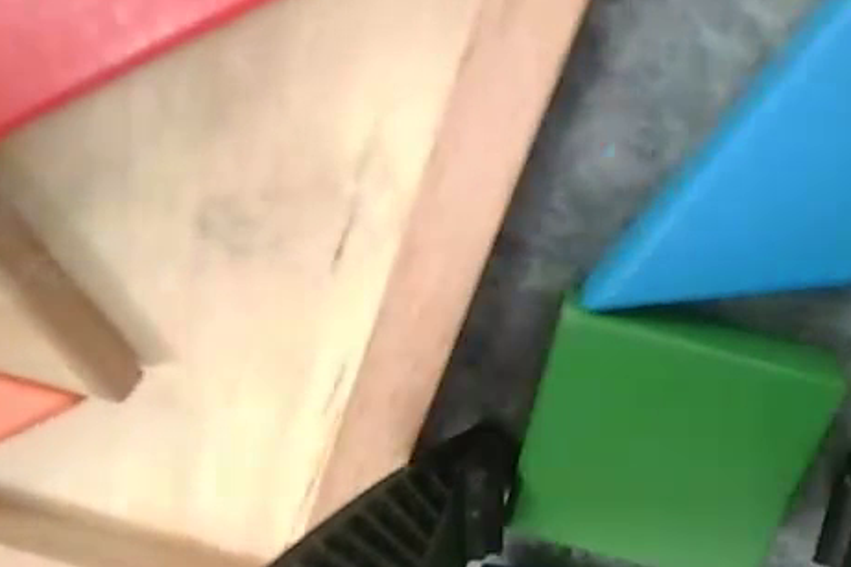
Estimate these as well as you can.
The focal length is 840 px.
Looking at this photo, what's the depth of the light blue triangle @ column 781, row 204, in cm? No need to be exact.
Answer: 10 centimeters
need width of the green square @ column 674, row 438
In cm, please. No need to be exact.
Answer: 4 centimeters
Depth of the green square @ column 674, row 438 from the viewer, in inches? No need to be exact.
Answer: 4 inches
